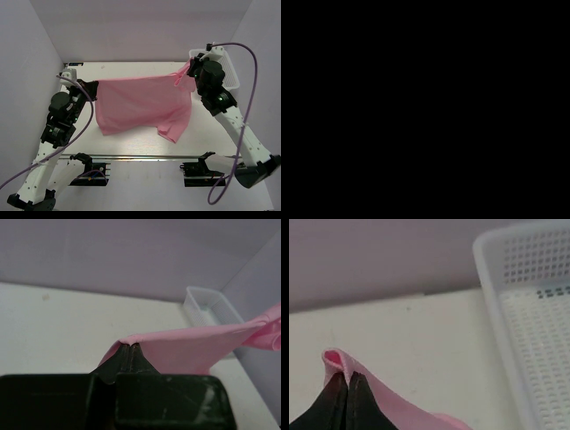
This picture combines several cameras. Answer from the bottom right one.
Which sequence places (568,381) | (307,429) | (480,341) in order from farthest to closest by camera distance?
(480,341) → (568,381) → (307,429)

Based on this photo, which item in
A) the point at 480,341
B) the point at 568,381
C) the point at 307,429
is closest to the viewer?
the point at 307,429

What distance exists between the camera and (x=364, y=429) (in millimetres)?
91

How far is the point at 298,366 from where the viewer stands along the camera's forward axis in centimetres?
63.3

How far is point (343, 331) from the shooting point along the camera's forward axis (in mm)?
670

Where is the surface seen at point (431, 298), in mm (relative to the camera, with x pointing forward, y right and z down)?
(700, 2, -43)

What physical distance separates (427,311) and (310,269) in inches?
7.89

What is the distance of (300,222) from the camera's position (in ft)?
1.884

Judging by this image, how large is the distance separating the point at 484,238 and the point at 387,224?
5.59 inches

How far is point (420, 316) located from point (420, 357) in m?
0.080

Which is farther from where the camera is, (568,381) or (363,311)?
(363,311)

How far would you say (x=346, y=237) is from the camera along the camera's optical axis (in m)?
0.606

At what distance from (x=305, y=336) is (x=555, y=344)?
15.31 inches

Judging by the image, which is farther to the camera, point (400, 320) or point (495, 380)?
point (400, 320)

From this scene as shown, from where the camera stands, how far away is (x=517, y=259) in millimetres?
652

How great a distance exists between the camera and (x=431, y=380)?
602 mm

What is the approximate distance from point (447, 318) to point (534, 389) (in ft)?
0.573

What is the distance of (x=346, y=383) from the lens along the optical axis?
0.426 feet

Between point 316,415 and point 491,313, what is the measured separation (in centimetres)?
46.2

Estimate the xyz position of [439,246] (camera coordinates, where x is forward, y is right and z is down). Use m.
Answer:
(0.647, 0.014, -0.118)

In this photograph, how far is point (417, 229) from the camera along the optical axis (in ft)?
2.014

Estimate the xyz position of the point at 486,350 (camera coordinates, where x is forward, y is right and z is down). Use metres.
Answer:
(0.629, 0.082, 0.039)
